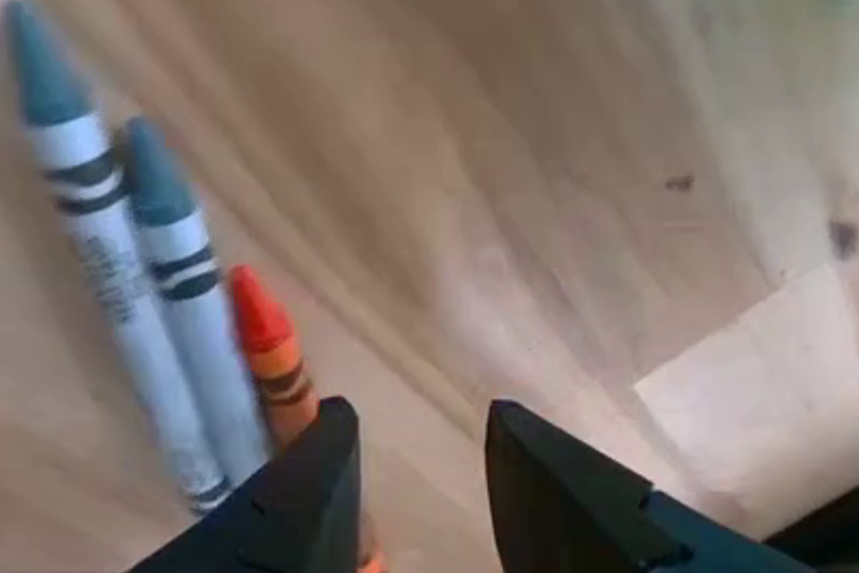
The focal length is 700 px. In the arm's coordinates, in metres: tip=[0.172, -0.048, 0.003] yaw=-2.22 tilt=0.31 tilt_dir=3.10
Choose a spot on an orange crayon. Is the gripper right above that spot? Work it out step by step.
Orange crayon: at (271, 344)
Going straight down, the gripper lands at: (409, 362)
Offset right in the picture ≈ -0.023 m
Offset up in the picture ≈ 0.012 m
Picture right, in the arm's axes = (cos(yaw), sin(yaw)) = (cos(-2.22), sin(-2.22)) = (-0.605, -0.797)
Picture up, in the arm's axes = (-sin(yaw), cos(yaw)) = (0.797, -0.605)
Move = offset right × picture right + offset up × picture up = -0.023 × (-0.605, -0.797) + 0.012 × (0.797, -0.605) = (0.023, 0.011) m
Target = tip + move = (0.172, -0.048) + (0.023, 0.011) = (0.195, -0.037) m
Length of the move = √(0.023² + 0.011²) = 0.025 m
Lined up (within 0.02 m)? 0.025 ≥ 0.02, so no
